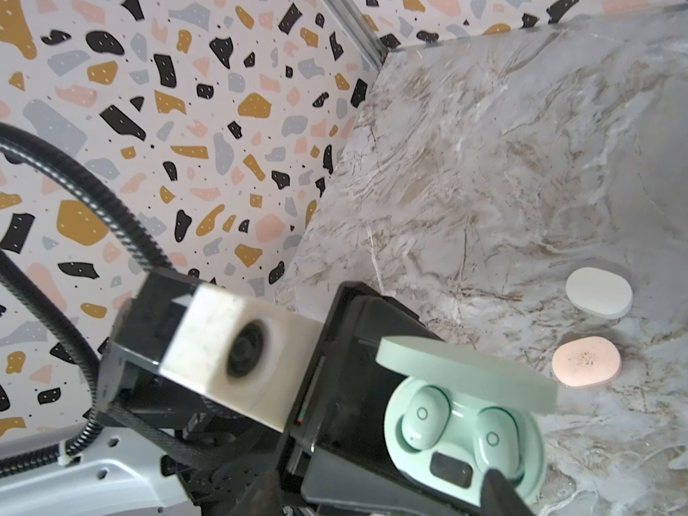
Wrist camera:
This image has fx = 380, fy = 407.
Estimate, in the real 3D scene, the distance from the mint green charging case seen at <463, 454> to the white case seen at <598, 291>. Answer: 30.9 cm.
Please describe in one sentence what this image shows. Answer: A black and white robotic device is positioned at an open mint green case holding two earbuds, with a white and a pink rounded object resting nearby on a grey marbled surface beside a colourful speckled pattern.
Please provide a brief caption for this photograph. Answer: Robotic gripper beside open earbud case
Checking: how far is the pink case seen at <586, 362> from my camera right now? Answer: 33.8 cm.
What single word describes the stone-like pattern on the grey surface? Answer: Marbled
